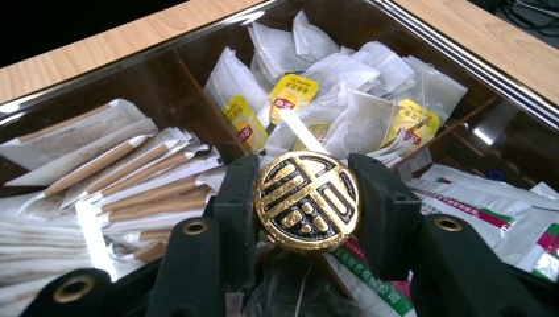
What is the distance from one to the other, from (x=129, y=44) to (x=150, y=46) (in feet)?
0.391

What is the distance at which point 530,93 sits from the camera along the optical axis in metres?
0.133

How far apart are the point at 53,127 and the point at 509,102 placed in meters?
0.226

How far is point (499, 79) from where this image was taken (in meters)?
0.141

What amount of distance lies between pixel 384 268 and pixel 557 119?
122 millimetres

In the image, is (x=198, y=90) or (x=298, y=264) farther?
(x=198, y=90)

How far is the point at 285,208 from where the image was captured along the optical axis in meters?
0.083

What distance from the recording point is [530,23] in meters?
1.297

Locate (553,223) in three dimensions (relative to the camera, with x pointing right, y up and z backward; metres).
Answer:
(0.106, -0.025, -0.110)

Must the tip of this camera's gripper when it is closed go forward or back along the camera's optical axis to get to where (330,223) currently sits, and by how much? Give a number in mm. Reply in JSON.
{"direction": "back", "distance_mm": 32}

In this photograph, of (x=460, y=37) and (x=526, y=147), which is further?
(x=460, y=37)

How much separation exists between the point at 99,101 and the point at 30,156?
42mm

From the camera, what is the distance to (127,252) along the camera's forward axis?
0.108 metres

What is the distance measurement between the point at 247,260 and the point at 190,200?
6.4cm

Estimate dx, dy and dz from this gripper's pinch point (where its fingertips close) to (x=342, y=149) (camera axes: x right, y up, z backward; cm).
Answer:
(2.2, 1.1, -2.8)

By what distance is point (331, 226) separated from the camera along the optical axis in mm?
80

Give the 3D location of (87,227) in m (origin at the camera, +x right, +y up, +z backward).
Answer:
(-0.080, -0.029, -0.119)

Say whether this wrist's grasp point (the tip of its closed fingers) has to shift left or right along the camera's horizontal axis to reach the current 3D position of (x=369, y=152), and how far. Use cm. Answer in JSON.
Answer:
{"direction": "right", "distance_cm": 3.6}

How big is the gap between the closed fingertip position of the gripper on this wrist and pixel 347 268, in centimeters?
4.9

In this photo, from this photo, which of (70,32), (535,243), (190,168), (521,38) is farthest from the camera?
(70,32)

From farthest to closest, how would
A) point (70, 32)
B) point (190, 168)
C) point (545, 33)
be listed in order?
point (545, 33), point (70, 32), point (190, 168)

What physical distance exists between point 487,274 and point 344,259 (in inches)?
3.23

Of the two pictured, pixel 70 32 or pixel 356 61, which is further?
pixel 70 32

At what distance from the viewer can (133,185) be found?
0.458ft

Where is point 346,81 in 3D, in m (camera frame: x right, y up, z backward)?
(0.035, 0.040, -0.149)

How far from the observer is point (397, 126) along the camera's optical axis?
0.144 metres

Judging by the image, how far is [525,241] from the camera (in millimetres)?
109
